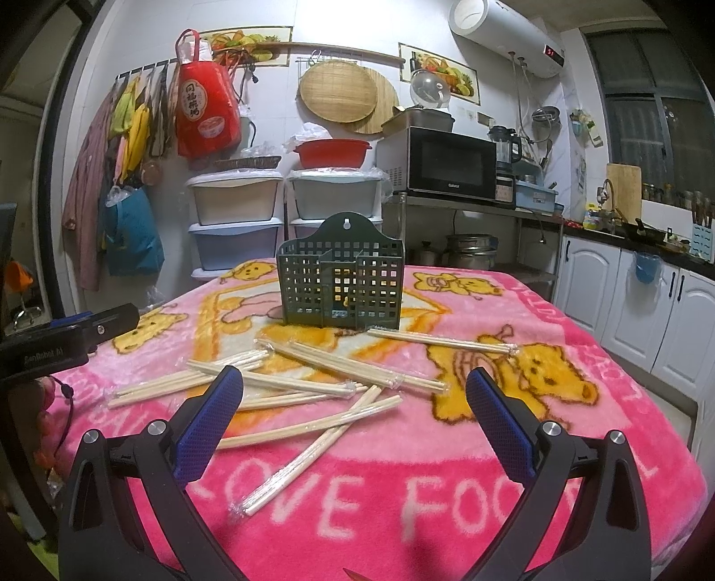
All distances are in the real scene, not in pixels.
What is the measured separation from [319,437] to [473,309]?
1.210ft

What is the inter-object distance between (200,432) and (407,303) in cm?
44.5

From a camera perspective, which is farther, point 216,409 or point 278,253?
point 278,253

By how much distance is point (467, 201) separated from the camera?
102.1 centimetres

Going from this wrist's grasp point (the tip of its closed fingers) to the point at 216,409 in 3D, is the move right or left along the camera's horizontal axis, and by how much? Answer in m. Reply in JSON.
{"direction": "left", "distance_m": 0.050}

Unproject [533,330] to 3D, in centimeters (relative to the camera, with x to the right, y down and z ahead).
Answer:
(26.9, 5.6, 34.6)

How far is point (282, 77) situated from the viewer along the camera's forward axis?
97.6cm

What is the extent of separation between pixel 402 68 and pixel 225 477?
172.6 cm

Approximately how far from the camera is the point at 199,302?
0.491 metres

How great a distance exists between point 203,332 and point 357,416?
0.282 metres

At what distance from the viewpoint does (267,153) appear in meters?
0.870

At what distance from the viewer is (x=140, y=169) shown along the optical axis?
0.812 m

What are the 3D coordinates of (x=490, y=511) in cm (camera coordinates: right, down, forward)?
(8.7, 13.9, 11.7)

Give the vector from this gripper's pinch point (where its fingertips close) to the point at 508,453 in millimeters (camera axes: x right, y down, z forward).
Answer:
(48, 14, -63)

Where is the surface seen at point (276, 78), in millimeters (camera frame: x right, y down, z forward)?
(-372, -1022, 969)

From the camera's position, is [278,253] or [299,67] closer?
[278,253]

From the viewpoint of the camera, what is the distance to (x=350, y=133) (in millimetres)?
1155

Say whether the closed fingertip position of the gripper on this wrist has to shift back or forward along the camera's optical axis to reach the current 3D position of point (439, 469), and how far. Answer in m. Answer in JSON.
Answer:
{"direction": "forward", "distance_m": 0.031}

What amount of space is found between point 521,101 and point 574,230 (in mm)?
1049

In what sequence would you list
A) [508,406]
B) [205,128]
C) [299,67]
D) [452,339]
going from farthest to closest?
[299,67]
[205,128]
[452,339]
[508,406]

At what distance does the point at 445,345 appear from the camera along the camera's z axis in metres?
0.339

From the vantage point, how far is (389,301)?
0.372 metres

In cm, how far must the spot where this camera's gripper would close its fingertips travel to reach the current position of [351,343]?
22.4

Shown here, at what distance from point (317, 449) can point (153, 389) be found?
0.191 metres

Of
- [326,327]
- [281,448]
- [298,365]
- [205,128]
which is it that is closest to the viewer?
[281,448]

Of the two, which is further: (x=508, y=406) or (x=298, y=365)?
(x=298, y=365)

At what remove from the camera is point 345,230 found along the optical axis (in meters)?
0.420
